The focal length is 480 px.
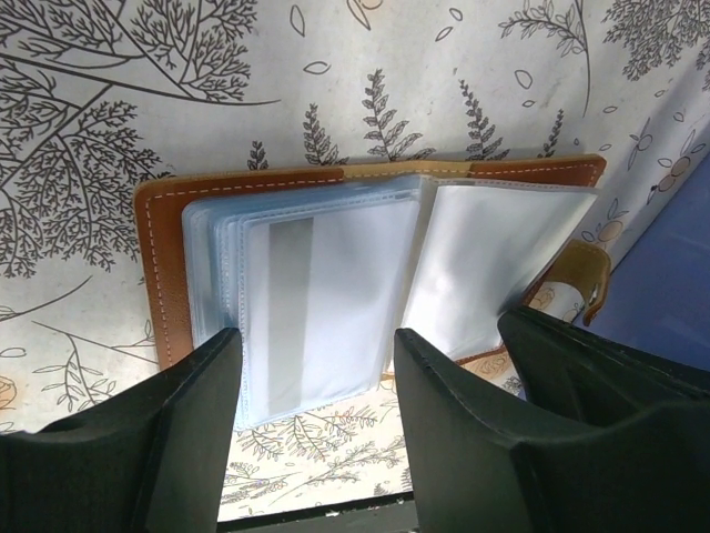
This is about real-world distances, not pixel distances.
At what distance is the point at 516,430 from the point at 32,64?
11.6cm

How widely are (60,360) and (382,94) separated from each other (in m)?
0.126

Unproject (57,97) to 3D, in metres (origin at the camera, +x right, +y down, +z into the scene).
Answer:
(-0.066, -0.038, 0.102)

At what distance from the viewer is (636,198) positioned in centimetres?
20.9

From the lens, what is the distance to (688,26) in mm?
163

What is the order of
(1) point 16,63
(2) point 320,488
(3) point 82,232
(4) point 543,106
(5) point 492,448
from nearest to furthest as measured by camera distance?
(5) point 492,448 < (1) point 16,63 < (3) point 82,232 < (4) point 543,106 < (2) point 320,488

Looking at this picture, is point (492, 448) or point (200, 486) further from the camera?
point (200, 486)

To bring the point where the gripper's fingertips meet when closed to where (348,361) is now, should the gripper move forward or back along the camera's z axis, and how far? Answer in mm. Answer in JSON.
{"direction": "forward", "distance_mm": 30}

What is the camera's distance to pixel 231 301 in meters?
0.137

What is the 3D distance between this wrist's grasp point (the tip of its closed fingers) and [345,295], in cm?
1.6

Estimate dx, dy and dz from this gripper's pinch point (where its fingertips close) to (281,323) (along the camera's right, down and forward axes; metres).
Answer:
(-0.012, -0.002, 0.001)

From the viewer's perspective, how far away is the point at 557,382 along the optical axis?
0.190 meters

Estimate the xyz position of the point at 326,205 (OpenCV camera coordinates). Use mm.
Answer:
(-8, -17, 133)

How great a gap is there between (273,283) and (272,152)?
0.123 ft

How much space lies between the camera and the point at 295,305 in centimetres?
14.9

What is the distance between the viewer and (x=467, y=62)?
13.8cm

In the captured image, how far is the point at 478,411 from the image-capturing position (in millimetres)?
81

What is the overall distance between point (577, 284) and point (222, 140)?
0.164 m

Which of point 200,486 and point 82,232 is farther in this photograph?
point 82,232

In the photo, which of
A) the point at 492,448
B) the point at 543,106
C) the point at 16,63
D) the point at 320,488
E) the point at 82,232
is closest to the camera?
the point at 492,448

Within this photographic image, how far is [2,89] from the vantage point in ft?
0.317

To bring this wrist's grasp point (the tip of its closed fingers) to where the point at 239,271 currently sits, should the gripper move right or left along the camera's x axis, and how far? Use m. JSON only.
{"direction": "left", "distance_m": 0.021}

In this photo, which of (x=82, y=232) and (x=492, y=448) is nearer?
(x=492, y=448)

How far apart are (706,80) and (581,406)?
0.420 ft

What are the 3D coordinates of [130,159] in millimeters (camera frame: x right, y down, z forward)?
(-56, -27, 116)

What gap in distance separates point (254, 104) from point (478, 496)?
3.95 inches

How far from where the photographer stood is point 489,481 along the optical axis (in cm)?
6.7
